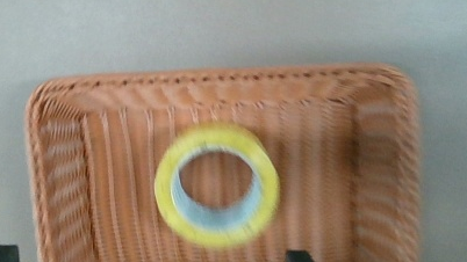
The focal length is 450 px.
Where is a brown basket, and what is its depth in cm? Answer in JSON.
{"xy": [336, 125], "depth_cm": 44.5}
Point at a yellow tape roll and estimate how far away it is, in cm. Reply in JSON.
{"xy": [217, 227], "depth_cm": 42.5}
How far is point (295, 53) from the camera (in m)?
0.444
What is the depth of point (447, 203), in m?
0.452
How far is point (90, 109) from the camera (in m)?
0.452
